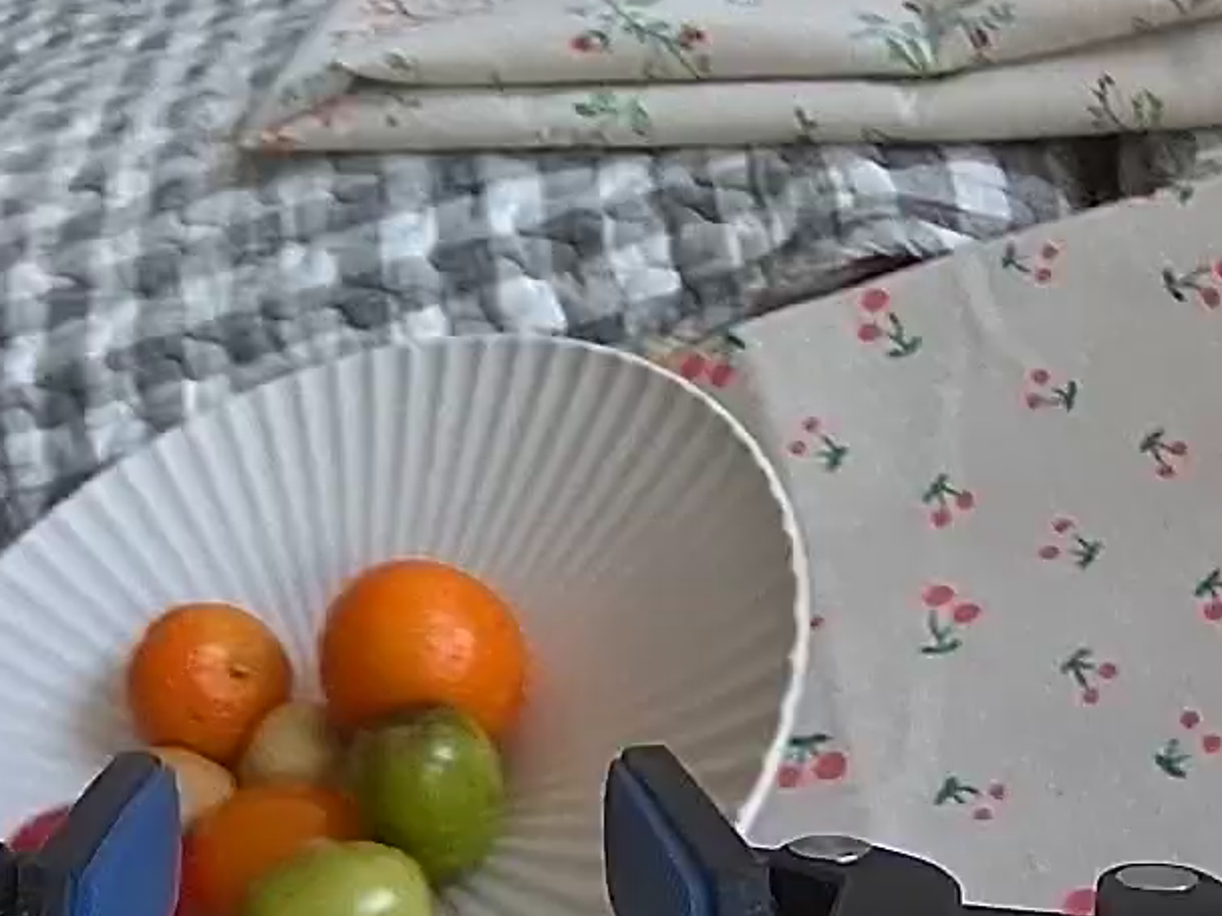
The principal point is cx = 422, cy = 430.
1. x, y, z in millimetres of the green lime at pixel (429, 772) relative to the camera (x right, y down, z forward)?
6, 62, 268
